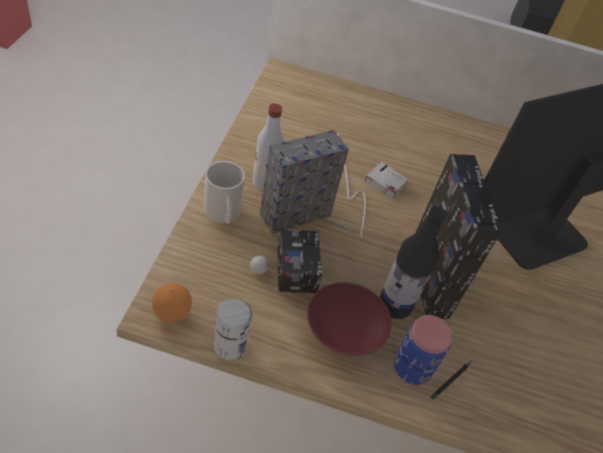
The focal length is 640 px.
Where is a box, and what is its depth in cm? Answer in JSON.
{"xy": [386, 180], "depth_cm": 158.7}
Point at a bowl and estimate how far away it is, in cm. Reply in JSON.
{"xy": [349, 319], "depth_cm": 132.9}
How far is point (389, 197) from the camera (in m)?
1.58
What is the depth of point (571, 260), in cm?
154.0
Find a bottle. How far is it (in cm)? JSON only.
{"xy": [264, 142], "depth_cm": 143.1}
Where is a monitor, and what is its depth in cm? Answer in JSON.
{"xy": [547, 175], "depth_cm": 134.7}
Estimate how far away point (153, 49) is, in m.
2.95
